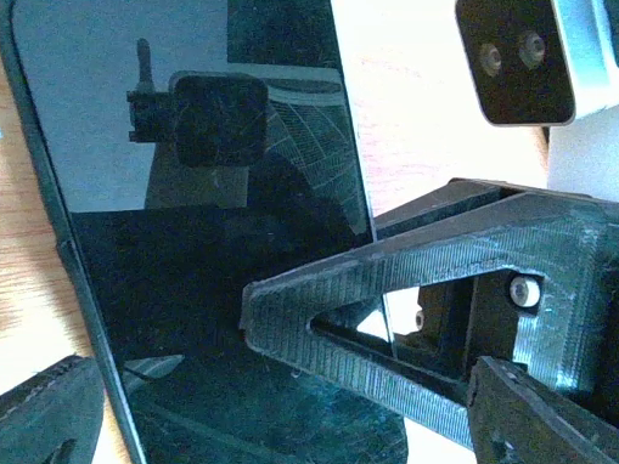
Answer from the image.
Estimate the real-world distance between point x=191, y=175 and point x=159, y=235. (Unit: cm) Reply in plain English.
Roughly 1.6 centimetres.

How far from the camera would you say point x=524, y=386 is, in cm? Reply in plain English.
Depth: 8.2 centimetres.

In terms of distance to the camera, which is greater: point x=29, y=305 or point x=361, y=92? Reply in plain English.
The more distant is point x=361, y=92.

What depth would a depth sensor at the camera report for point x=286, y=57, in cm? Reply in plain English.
Roughly 10.6 centimetres.

